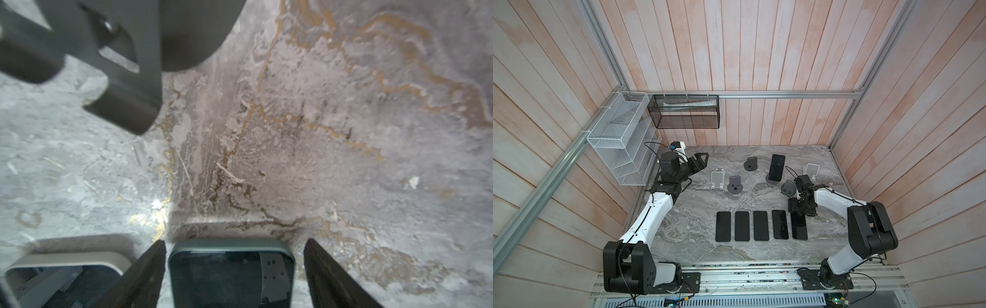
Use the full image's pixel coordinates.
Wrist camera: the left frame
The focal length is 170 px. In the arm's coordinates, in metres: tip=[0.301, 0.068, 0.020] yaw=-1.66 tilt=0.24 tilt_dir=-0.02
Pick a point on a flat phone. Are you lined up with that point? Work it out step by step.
Flat phone: pixel (232, 277)
Going straight down, the gripper lands at: (232, 248)
Gap right in the image ≈ 0.000 m
Gap up in the image ≈ -0.018 m
Image right, in the arm's axes = (cos(yaw), sin(yaw)) = (cos(-1.66), sin(-1.66)) = (-0.089, -0.996)
Image up, in the arm's axes = (-sin(yaw), cos(yaw)) = (0.996, -0.089)
Move = gap right · image right + gap up · image up = 0.000 · (-0.089, -0.996) + (-0.018) · (0.996, -0.089) = (-0.018, 0.002) m
Goal = tip + move = (0.301, 0.068) + (-0.018, 0.002) = (0.283, 0.070) m
Length of the move = √((-0.018)² + 0.002²) = 0.018 m
Lined up (within 0.02 m)? 0.018 < 0.02, so yes
